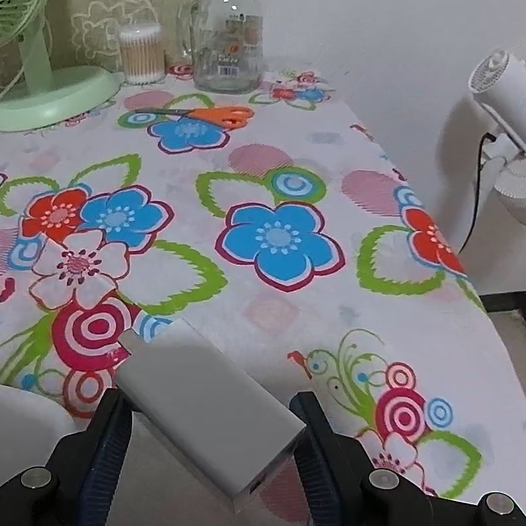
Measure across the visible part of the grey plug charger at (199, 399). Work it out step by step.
Physical size ≈ 2.5 cm
Edges: (166, 437), (233, 362)
Size in the image = √((233 - 166)² + (437 - 362)²) = 101 px
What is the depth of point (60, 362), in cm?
20.3
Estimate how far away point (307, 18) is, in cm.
47.1
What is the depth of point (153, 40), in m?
0.428
